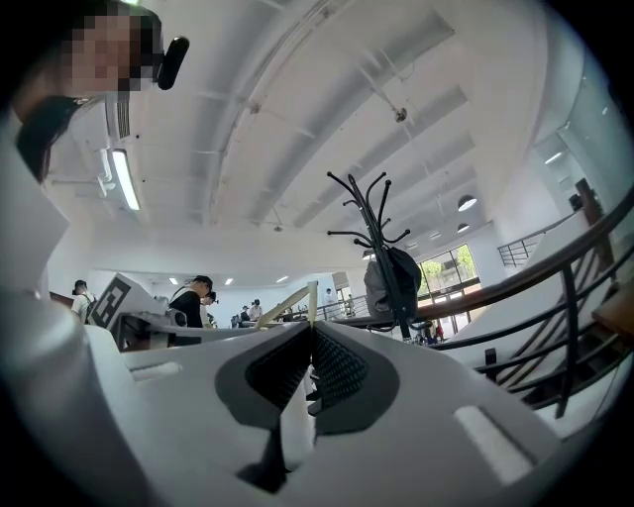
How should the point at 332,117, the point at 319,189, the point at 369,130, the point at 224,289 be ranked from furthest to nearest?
the point at 224,289 → the point at 319,189 → the point at 369,130 → the point at 332,117

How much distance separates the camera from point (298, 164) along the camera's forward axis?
2.647 metres

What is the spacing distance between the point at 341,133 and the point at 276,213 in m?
2.475

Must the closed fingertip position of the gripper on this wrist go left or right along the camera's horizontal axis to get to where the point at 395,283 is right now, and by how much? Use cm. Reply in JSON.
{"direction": "right", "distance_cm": 30.3}

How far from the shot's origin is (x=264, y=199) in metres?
3.355

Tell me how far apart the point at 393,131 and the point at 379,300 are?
10.826 feet

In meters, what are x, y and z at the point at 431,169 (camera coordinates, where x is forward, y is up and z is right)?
(3.111, 2.084, 3.050)

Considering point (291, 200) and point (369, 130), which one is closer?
point (369, 130)

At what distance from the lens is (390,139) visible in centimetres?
247.3

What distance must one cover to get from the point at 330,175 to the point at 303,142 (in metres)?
2.274

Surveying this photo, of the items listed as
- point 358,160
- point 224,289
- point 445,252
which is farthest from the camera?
point 445,252

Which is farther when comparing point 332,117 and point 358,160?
point 358,160

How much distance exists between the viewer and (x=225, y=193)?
9.013 ft

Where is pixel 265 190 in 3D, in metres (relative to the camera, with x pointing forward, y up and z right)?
(3.113, 1.288, -1.099)

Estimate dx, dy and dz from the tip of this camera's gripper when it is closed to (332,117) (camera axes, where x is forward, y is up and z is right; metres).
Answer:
(1.830, 2.151, 0.273)

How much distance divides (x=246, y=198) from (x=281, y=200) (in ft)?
2.783

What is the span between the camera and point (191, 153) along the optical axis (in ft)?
5.587

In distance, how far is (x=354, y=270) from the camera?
5558mm

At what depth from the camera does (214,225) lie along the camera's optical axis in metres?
3.431

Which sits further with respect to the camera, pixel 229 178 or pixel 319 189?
pixel 319 189

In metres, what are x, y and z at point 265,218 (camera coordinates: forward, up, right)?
(3.952, 0.833, -1.359)

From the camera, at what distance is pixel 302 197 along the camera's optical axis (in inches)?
143.86

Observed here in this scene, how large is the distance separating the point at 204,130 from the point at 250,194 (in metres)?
1.661

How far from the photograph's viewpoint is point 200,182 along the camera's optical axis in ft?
7.334

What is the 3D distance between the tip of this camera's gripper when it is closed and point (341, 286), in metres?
5.585

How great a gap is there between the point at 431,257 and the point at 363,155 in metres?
5.240

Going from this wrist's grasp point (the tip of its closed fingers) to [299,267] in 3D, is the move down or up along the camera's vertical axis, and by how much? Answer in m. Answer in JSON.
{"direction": "down", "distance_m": 0.518}
